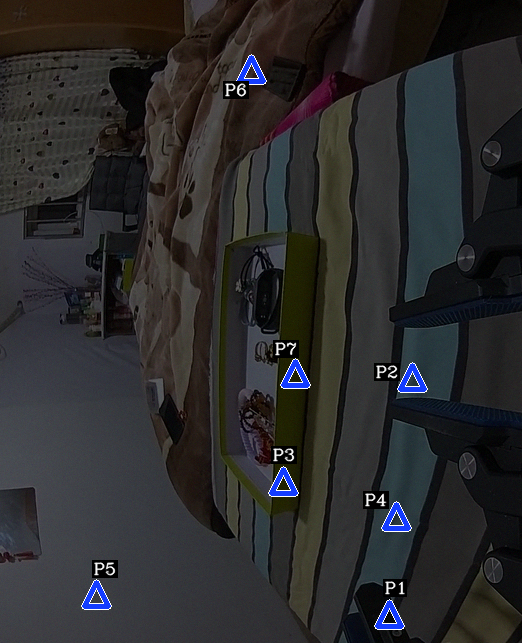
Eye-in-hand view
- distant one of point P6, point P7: Point P6.
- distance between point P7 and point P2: 0.122m.
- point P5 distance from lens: 1.066m.
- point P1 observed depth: 0.116m.
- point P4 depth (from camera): 0.211m.
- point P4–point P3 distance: 0.134m.
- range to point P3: 0.320m.
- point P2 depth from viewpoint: 0.208m.
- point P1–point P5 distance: 1.629m.
